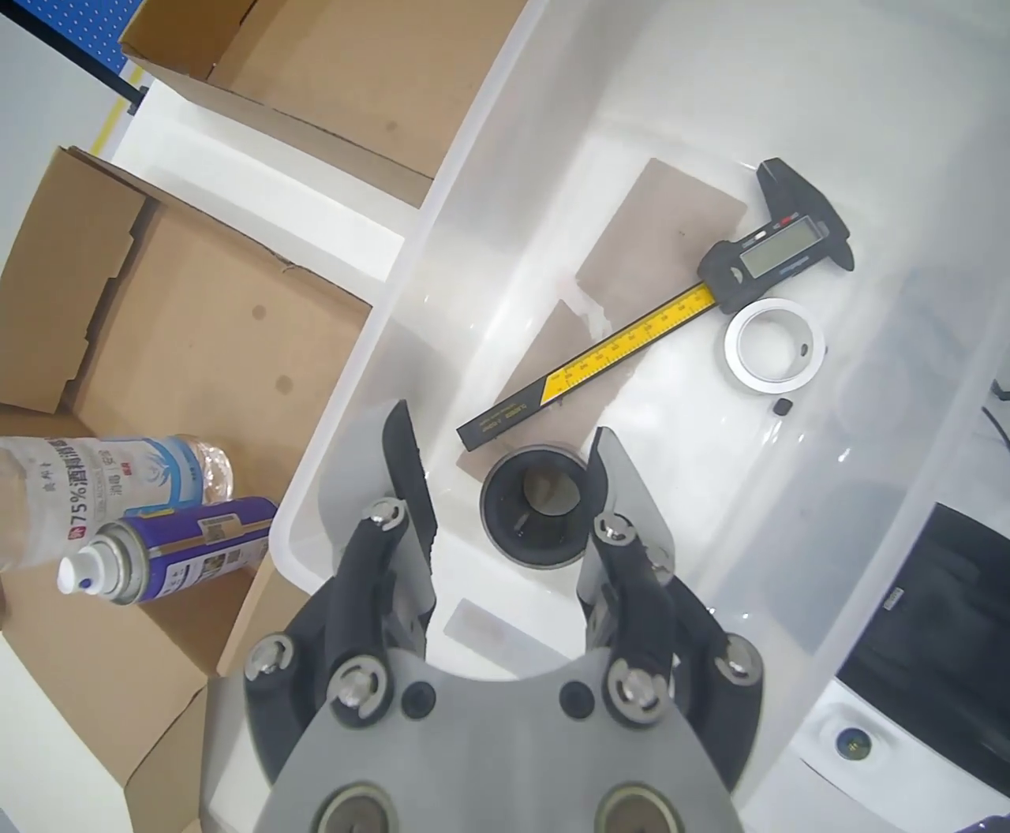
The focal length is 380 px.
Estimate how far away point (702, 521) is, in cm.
20.4
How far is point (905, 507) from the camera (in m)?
0.108
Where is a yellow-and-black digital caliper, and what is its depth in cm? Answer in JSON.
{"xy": [630, 334], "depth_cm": 20.6}
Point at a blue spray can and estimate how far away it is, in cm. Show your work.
Location: (173, 540)
Opposite edges: (158, 511), (178, 592)
Span in pixels = √((178 − 158)² + (592 − 511)²) = 83 px
True span ≈ 4.3 cm
Distance = focal length × true span ÷ span in pixels = 380 × 4.3 ÷ 83 = 19.7 cm
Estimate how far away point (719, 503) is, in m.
0.202
